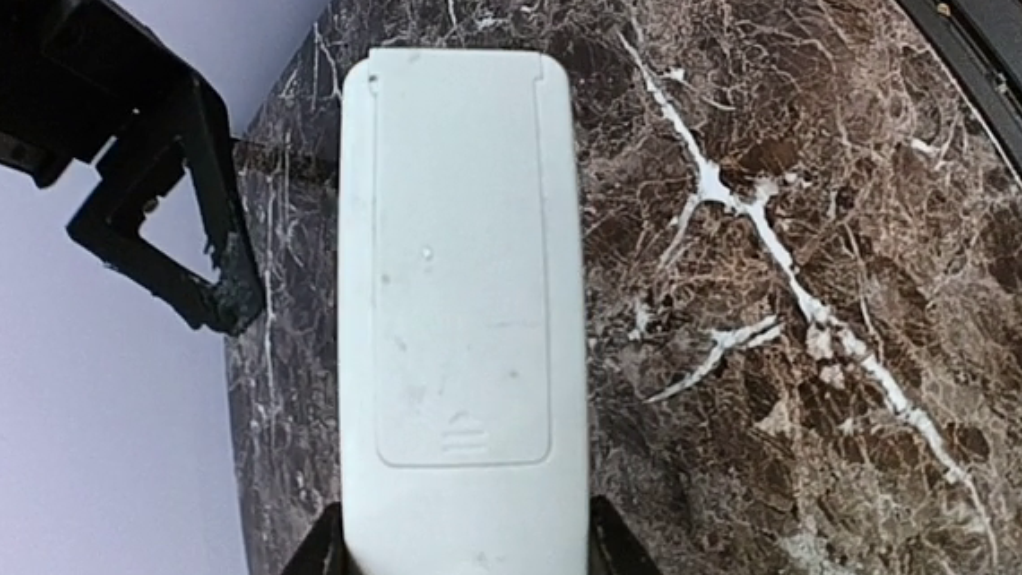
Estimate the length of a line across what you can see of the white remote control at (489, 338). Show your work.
True size ≈ 3.5 cm
Edges: (337, 343), (585, 336)
Apparent size = √((585 − 337)² + (343 − 336)²) = 248 px
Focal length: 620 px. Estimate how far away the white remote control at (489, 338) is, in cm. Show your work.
Distance from the camera = focal length × true size ÷ apparent size = 620 × 3.5 ÷ 248 = 8.8 cm
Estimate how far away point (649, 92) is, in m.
0.29
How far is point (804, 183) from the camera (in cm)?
21.7
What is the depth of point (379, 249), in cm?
8.5
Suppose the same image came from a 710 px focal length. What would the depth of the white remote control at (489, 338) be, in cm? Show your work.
Distance from the camera = focal length × true size ÷ apparent size = 710 × 3.5 ÷ 248 = 10.0 cm
